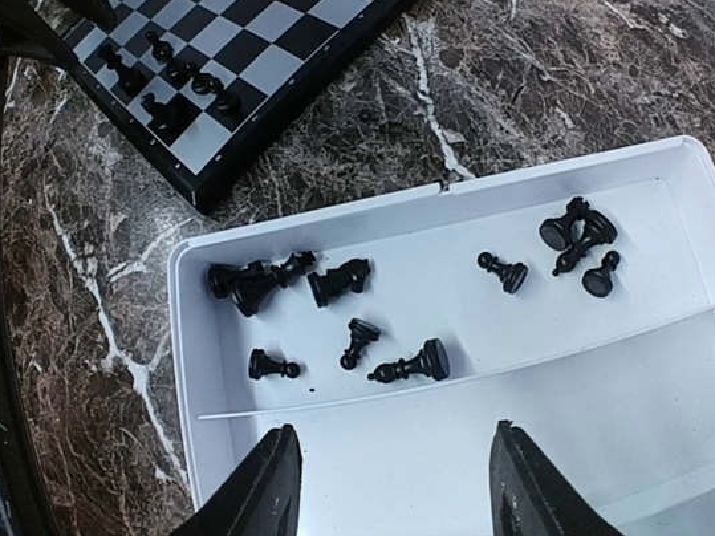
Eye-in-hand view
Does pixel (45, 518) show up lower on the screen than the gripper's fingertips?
yes
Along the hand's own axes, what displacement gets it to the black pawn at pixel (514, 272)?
5.5 cm right; 2.4 cm down; 11.4 cm forward
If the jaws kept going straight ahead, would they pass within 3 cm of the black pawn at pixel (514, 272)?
no
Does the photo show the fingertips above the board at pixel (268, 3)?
no
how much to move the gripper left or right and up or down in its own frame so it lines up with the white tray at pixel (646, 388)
12.2 cm right; 6.7 cm down
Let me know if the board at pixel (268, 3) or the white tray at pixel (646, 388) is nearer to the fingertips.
white tray
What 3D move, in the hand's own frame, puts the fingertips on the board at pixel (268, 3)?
9.1 cm left; 10.1 cm up; 26.8 cm forward
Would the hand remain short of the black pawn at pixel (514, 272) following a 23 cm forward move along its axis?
no
